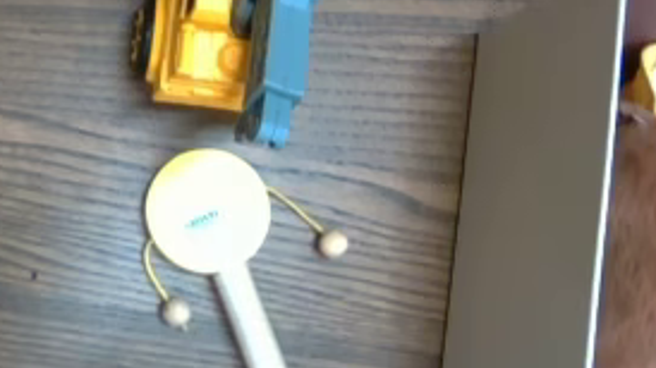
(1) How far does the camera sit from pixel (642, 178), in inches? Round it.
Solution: 12 inches.
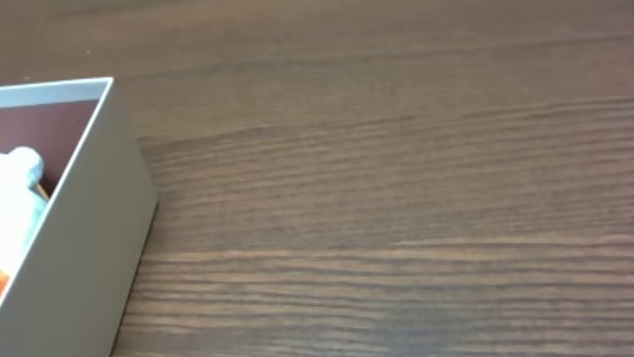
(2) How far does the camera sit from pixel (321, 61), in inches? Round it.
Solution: 18 inches.
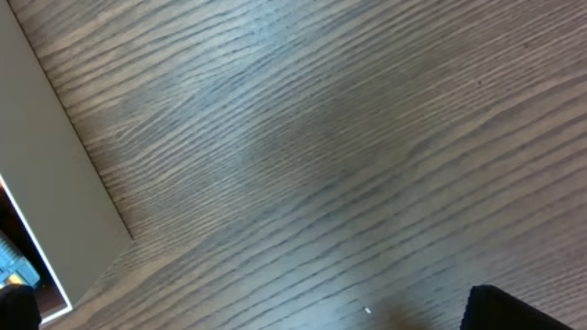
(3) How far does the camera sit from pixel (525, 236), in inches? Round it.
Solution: 12 inches.
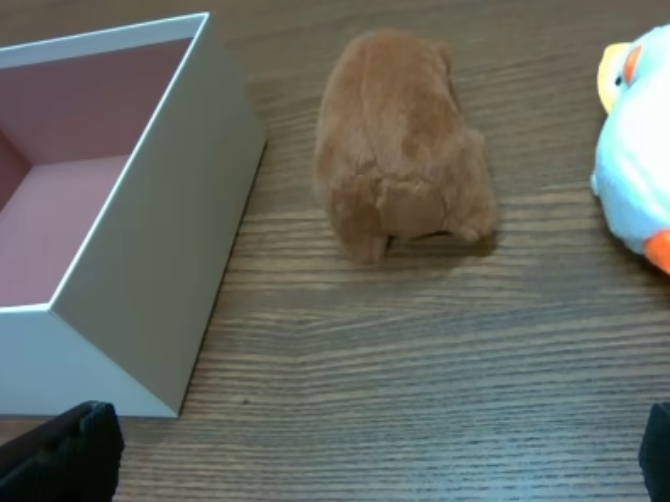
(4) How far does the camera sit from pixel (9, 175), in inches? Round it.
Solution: 16 inches.
